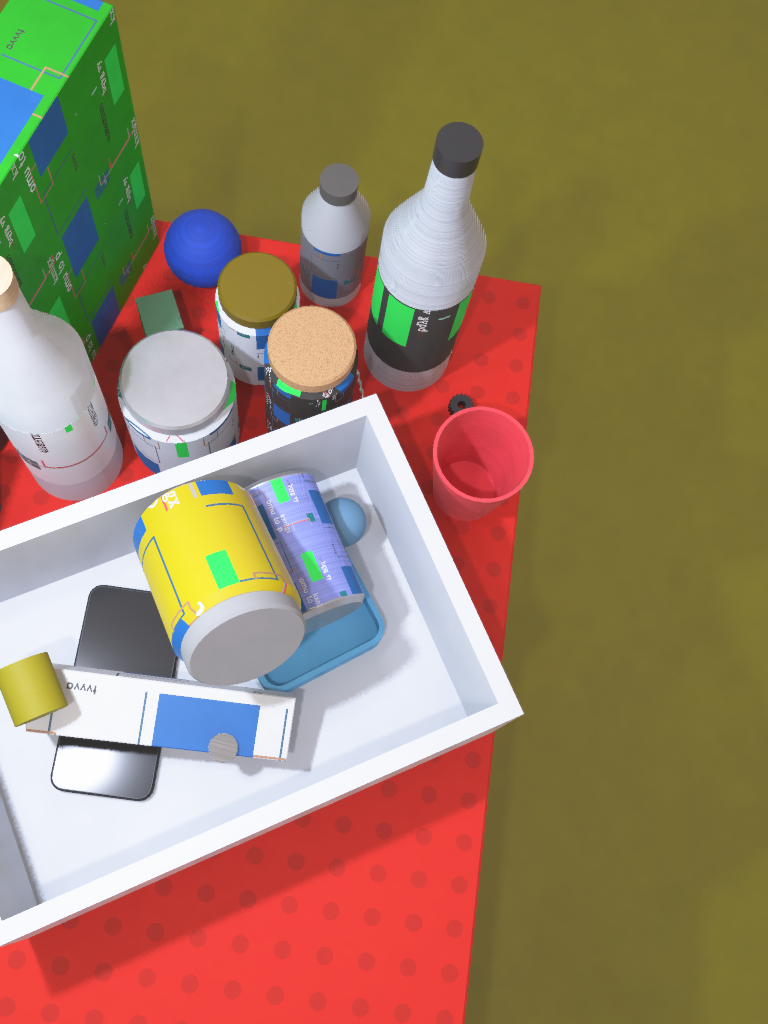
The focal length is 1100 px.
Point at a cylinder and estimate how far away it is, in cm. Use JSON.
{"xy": [31, 689], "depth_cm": 74.6}
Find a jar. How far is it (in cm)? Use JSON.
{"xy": [252, 309], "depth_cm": 84.0}
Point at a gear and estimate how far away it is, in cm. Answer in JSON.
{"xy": [459, 401], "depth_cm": 95.3}
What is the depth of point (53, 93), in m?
0.684
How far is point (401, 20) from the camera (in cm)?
188.4
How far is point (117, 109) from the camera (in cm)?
78.0
